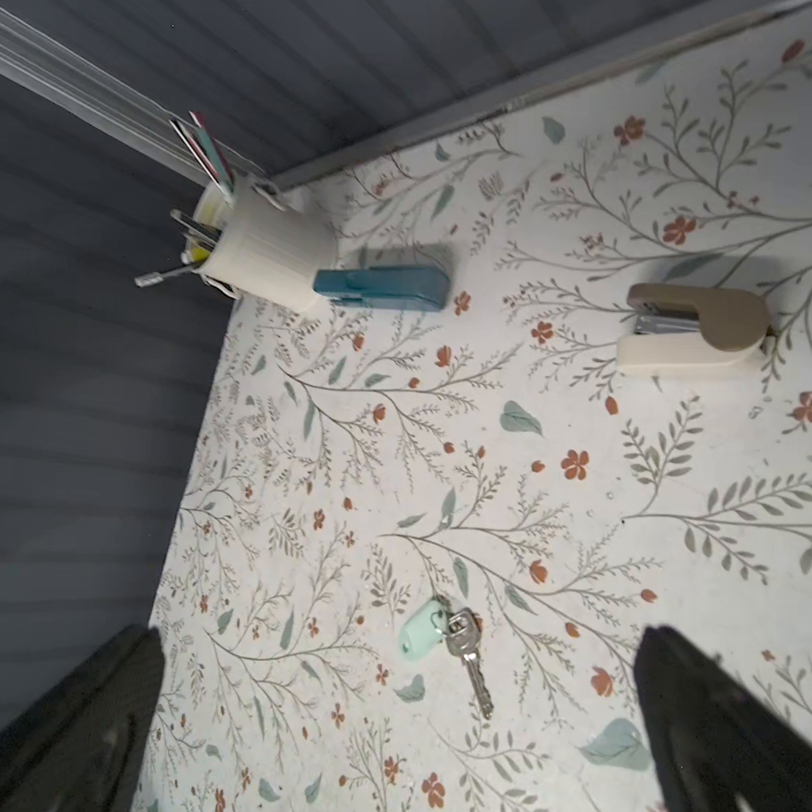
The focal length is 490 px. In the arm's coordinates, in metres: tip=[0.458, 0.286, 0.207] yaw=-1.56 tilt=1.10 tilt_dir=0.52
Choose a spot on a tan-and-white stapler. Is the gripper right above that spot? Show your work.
Tan-and-white stapler: pixel (695, 330)
Going straight down, the gripper lands at: (686, 625)
Gap right in the picture: about 0.037 m
Gap up in the picture: about 0.118 m
Picture right, in the arm's axes = (cos(yaw), sin(yaw)) = (cos(-1.56), sin(-1.56)) = (0.011, -1.000)
Picture up, in the arm's axes = (-sin(yaw), cos(yaw)) = (1.000, 0.011)
Move = gap right * picture right + gap up * picture up = 0.037 * (0.011, -1.000) + 0.118 * (1.000, 0.011) = (0.118, -0.036) m
Goal = tip + move = (0.458, 0.286) + (0.118, -0.036) = (0.576, 0.250) m
Distance to move = sqrt(0.118^2 + (-0.036)^2) = 0.123 m
Lined up (within 0.02 m)? 0.123 >= 0.02, so no
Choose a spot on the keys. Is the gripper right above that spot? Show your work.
Keys: pixel (456, 635)
Going straight down, the gripper lands at: (686, 625)
Gap right in the picture: about -0.133 m
Gap up in the picture: about -0.007 m
Picture right, in the arm's axes = (cos(yaw), sin(yaw)) = (cos(-1.56), sin(-1.56)) = (0.011, -1.000)
Picture up, in the arm's axes = (-sin(yaw), cos(yaw)) = (1.000, 0.011)
Move = gap right * picture right + gap up * picture up = -0.133 * (0.011, -1.000) + (-0.007) * (1.000, 0.011) = (-0.008, 0.133) m
Goal = tip + move = (0.458, 0.286) + (-0.008, 0.133) = (0.450, 0.419) m
Distance to move = sqrt((-0.008)^2 + 0.133^2) = 0.133 m
Lined up (within 0.02 m)? 0.133 >= 0.02, so no
